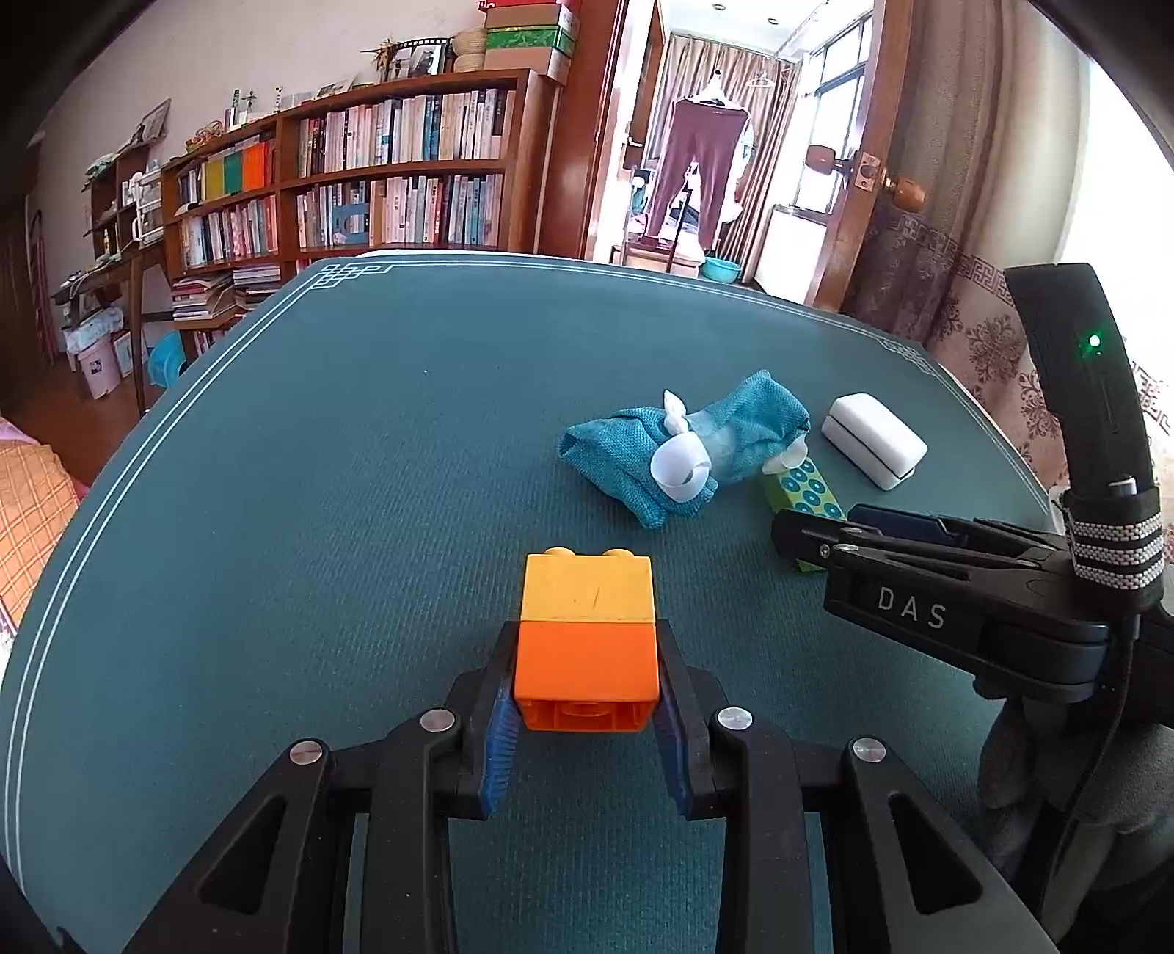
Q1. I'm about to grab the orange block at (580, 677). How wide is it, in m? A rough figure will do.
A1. about 0.03 metres

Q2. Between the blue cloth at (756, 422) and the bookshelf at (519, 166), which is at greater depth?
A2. the bookshelf

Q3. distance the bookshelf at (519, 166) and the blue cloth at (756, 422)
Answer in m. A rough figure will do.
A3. about 1.06 metres

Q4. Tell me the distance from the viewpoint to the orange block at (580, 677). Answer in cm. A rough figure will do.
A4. about 9 centimetres

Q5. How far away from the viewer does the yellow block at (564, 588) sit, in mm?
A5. about 107 millimetres

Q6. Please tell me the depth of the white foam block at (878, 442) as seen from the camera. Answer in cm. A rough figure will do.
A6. about 22 centimetres

